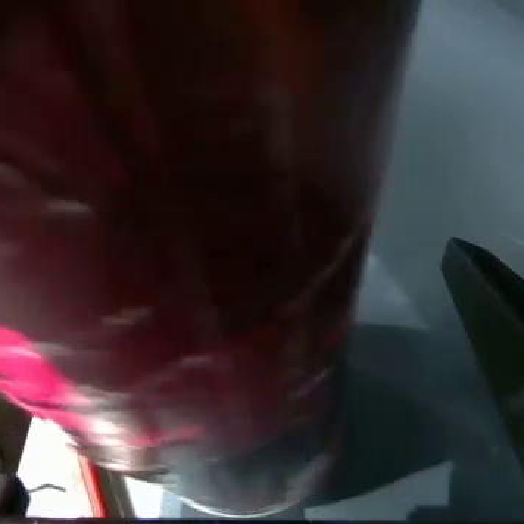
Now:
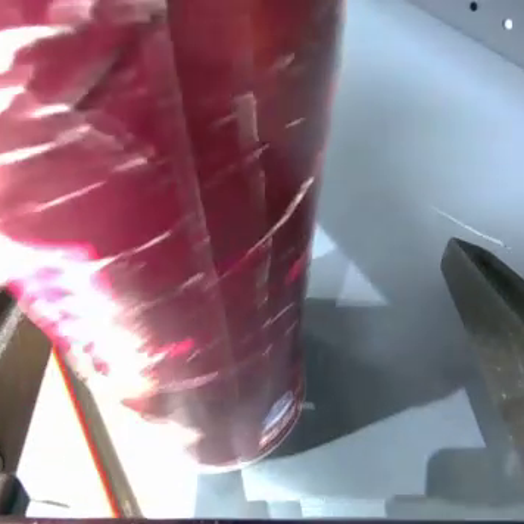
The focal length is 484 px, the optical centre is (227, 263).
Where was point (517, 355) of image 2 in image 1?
on the gripper
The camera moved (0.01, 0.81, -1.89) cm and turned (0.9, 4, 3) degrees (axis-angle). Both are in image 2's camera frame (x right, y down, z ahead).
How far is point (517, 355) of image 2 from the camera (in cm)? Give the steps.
Same point in image 1: it moves with the camera, so can't triangulate
Estimated depth ≈ 9.0 cm
